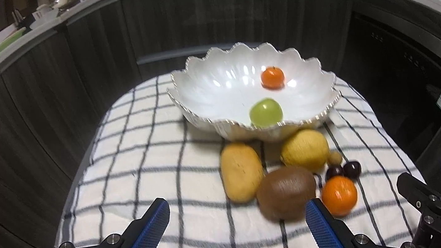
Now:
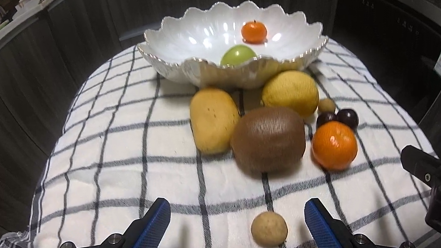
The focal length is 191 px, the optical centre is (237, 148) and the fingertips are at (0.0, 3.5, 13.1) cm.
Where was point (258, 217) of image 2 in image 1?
out of view
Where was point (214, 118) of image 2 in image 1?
[243, 174]
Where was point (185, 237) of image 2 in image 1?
out of view
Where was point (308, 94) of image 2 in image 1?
[320, 153]
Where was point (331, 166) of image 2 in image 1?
[334, 213]
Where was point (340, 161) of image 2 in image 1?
[342, 209]
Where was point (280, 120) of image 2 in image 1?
[298, 181]
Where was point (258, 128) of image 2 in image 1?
[280, 188]
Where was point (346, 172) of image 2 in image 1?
[346, 216]
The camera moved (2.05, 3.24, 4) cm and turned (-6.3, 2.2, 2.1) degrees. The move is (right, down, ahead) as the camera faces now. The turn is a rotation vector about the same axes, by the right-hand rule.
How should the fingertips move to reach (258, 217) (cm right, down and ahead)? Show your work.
Match in image 1: out of view, so can't triangulate
Depth by eye ~ 13.1 cm
Right of the camera ~ 1.5 cm
Down from the camera ~ 5.0 cm
Offset = (right, down, depth) - fingertips = (1.5, 5.0, 13.1) - (0.0, 3.5, 13.1) = (1.5, 1.5, 0.0) cm
Would closing now pinch that exact spot? maybe
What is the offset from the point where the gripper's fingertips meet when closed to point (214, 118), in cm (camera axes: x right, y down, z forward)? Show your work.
Match in image 1: (243, 174)
Lens distortion: small
With the camera's turn undone = (243, 174) rotated by (6.3, -2.2, -2.1) degrees = (236, 153)
Parallax in y = 153 - 118 = 35 px
Pixels from centre = 153 - 148 = 5 px
Depth = (focal length * move down - pixels from centre * move ahead) / parallax = (191 * 3.24 - 5 * 4) / 35 = (618.84 - 20) / 35 = 598.84 / 35 = 17.1 cm
Right of the camera = (x - centre x) * depth / focal length = (214 - 237) * 17.1 / 191 = -2.1 cm
Down from the camera = (y - centre y) * depth / focal length = (118 - 148) * 17.1 / 191 = -2.7 cm
Offset = (right, down, depth) - fingertips = (-2.1, -2.7, 17.1) - (0.0, 3.5, 13.1) = (-2.1, -6.2, 4.0) cm
Would closing now pinch that exact spot? no
